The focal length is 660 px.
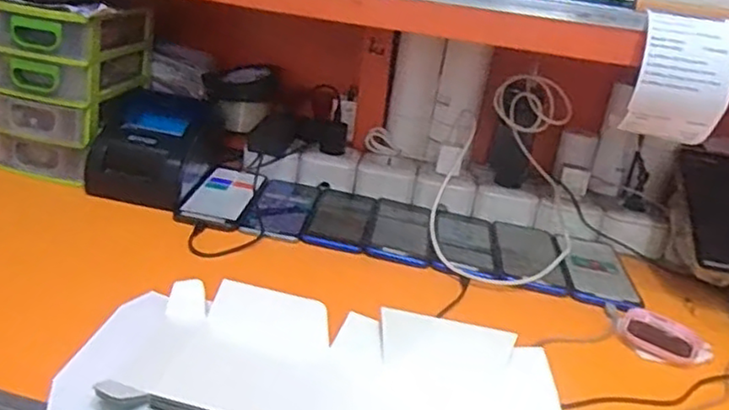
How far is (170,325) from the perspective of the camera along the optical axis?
550 millimetres

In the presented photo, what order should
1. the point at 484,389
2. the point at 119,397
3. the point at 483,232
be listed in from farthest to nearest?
the point at 483,232 > the point at 484,389 > the point at 119,397

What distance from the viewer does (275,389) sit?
51.6 cm

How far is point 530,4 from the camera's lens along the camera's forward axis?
70.2 centimetres

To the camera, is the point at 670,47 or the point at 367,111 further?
the point at 367,111

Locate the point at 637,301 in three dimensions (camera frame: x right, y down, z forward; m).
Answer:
(0.297, 0.103, 0.772)

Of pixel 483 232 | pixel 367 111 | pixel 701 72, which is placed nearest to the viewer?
pixel 701 72

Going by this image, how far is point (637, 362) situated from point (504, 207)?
0.31 meters

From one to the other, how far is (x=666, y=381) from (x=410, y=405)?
0.27 m

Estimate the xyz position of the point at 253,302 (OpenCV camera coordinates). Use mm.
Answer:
(-97, 83, 574)

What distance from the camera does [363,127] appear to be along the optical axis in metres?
1.03

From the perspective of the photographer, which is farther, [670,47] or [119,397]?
[670,47]

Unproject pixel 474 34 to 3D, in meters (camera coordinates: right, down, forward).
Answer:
(0.121, -0.192, 0.737)

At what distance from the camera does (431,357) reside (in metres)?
0.54

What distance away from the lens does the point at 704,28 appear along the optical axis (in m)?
0.66

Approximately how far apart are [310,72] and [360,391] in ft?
2.36

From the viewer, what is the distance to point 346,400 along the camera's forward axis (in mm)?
521

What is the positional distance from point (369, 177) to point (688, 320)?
408mm

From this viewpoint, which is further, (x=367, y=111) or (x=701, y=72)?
(x=367, y=111)

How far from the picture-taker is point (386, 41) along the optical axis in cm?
96.3

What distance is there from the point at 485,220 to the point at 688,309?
10.17 inches

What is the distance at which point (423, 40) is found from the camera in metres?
0.97

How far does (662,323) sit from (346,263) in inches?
13.11
